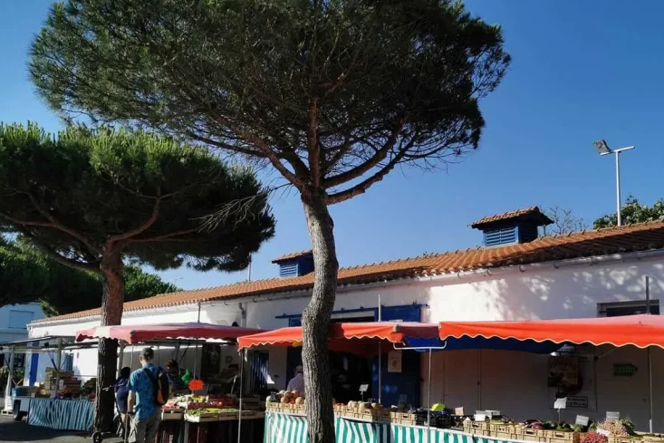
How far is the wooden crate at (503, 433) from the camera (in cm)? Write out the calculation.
Edges: (489, 432), (520, 432)
Actual span ≈ 35.2 cm
Span in the image = 520 - 489 = 31 px
Focal length ≈ 660 px
Depth = focal length * actual span / span in the image = 660 * 35.2 / 31 = 749.4 cm
